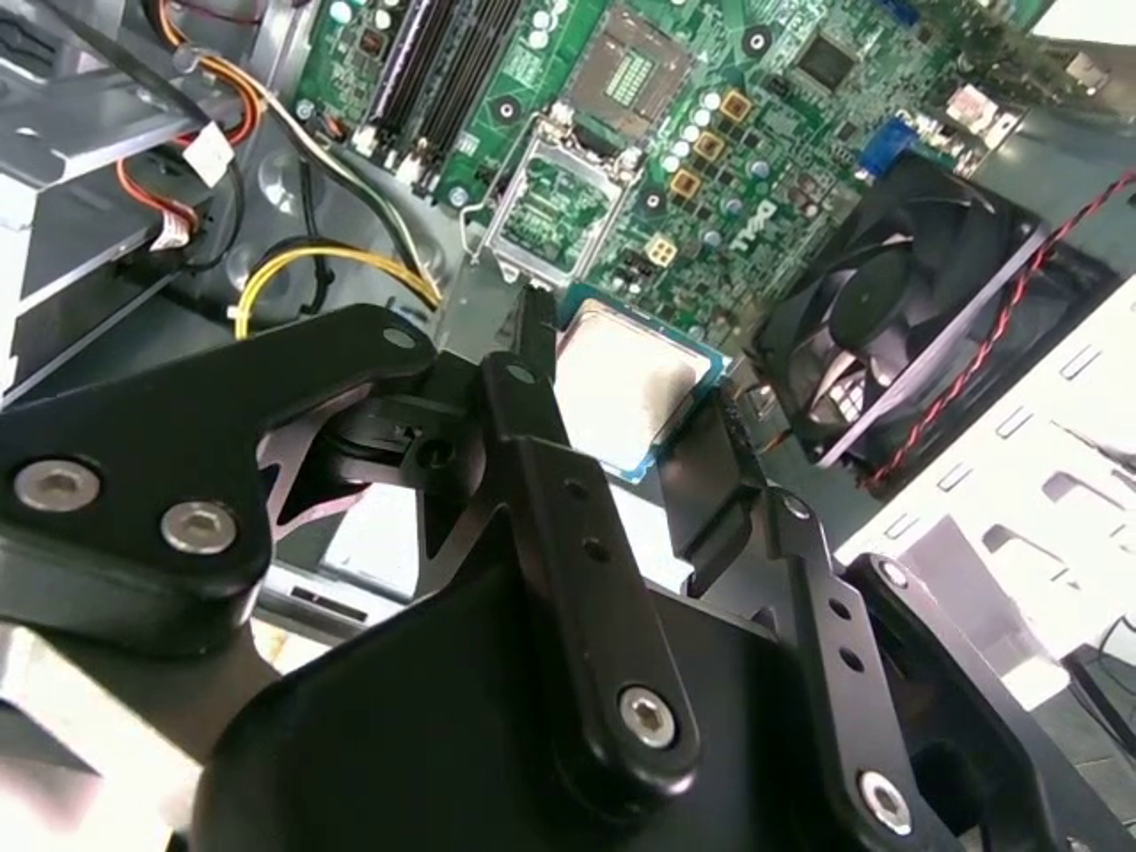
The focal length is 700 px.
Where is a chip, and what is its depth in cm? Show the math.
Position in the image: (826, 63)
Endpoints: (806, 48), (846, 78)
Size in the image = sqrt((846 - 806)^2 + (78 - 48)^2) = 50 px
Physical size: about 2.1 cm
Depth = focal length * physical size / size in the image = 700 * 2.1 / 50 = 29.4 cm
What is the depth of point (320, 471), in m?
0.102
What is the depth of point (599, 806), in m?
0.059
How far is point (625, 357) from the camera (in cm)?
14.5
